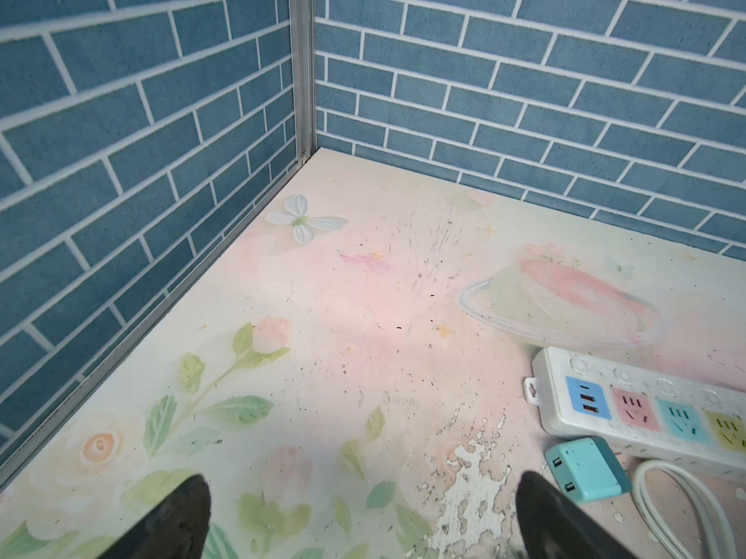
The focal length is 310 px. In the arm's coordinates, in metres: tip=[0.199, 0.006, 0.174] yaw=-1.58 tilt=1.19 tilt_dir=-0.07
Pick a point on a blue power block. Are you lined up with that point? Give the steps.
Blue power block: pixel (584, 466)
Spot straight below the gripper: (330, 544)
Gap right in the picture ~ 0.203 m
Gap up in the picture ~ 0.046 m
Picture right, in the arm's axes = (cos(yaw), sin(yaw)) = (cos(-1.58), sin(-1.58)) = (-0.009, -1.000)
Picture up, in the arm's axes = (-sin(yaw), cos(yaw)) = (1.000, -0.009)
Move = gap right * picture right + gap up * picture up = 0.203 * (-0.009, -1.000) + 0.046 * (1.000, -0.009) = (0.044, -0.203) m
Target = tip + move = (0.199, 0.006) + (0.044, -0.203) = (0.243, -0.197) m
Length of the move = sqrt(0.044**2 + (-0.203)**2) = 0.208 m
Lined up (within 0.02 m)? 0.208 >= 0.02, so no
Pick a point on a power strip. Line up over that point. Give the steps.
Power strip: pixel (724, 432)
Spot straight below the gripper: (330, 544)
Gap right in the picture ~ 0.349 m
Gap up in the picture ~ 0.075 m
Picture right, in the arm's axes = (cos(yaw), sin(yaw)) = (cos(-1.58), sin(-1.58)) = (-0.009, -1.000)
Picture up, in the arm's axes = (-sin(yaw), cos(yaw)) = (1.000, -0.009)
Move = gap right * picture right + gap up * picture up = 0.349 * (-0.009, -1.000) + 0.075 * (1.000, -0.009) = (0.072, -0.350) m
Target = tip + move = (0.199, 0.006) + (0.072, -0.350) = (0.271, -0.344) m
Length of the move = sqrt(0.072**2 + (-0.350)**2) = 0.357 m
Lined up before the move (within 0.02 m)? 0.357 >= 0.02, so no
